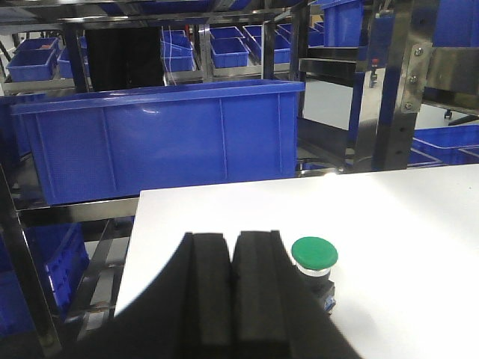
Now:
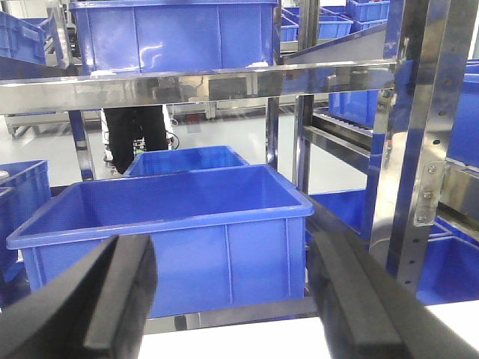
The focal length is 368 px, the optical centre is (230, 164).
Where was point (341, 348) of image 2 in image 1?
on the gripper
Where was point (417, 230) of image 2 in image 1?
[404, 118]
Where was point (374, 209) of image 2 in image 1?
[362, 88]
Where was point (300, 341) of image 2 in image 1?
[289, 191]
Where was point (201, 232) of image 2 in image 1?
[197, 106]
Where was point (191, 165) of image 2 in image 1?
hidden
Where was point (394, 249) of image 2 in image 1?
[381, 139]
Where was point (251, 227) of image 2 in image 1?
[245, 103]
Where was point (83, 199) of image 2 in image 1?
hidden
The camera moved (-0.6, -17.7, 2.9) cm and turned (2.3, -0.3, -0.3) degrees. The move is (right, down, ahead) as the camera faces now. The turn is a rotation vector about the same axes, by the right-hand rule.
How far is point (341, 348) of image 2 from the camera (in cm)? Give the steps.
In image 1: it moves with the camera, so can't triangulate
Estimated depth ≈ 7.9 cm
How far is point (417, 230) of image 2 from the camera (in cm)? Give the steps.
In image 1: (404, 118)
Lens distortion: small
Without the rotation = (404, 118) rotated by (-2.3, 0.3, 0.3) degrees = (406, 134)
Disparity in y = 134 − 230 = -96 px
Pixels from centre = 134 − 164 = -30 px
Depth = (focal length × move down − pixels from centre × move ahead) ÷ disparity = (368 × (-17.7) − (-30) × 2.9) ÷ (-96) = (-6513.6 − (-87)) ÷ (-96) = -6426.6 ÷ (-96) = 66.9 cm
